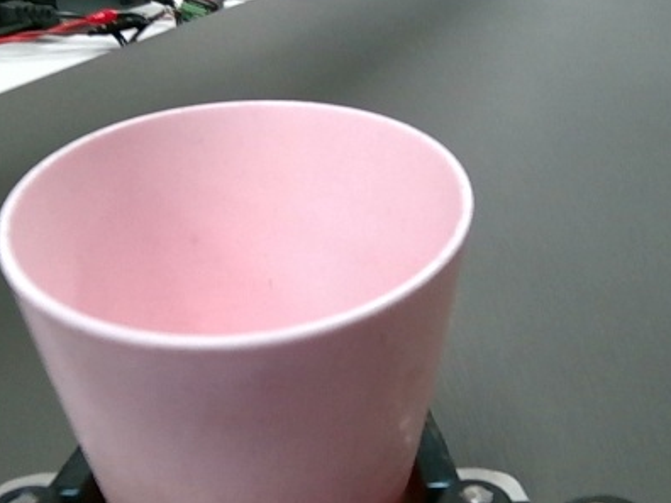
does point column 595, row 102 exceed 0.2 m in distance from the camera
Yes
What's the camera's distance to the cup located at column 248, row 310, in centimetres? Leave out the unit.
14.7
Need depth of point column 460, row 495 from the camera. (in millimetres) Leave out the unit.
117
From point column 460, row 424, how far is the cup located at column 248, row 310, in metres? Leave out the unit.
0.072
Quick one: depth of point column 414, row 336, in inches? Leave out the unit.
3.4
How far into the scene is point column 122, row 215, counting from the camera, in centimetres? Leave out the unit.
12.2
